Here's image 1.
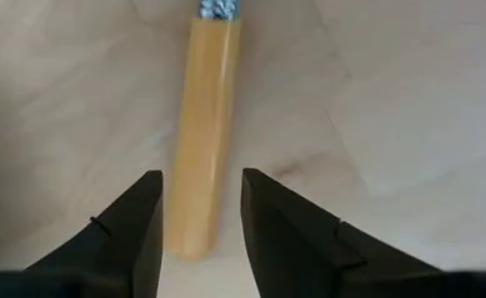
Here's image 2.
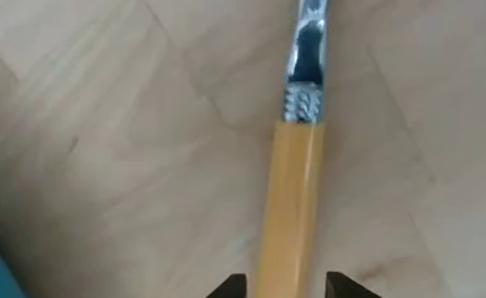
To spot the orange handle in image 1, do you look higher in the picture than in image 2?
yes
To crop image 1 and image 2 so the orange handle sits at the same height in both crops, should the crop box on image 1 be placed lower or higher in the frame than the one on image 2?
higher
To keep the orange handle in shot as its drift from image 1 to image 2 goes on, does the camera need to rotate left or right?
right
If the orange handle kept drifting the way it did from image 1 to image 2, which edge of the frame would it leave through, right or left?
right
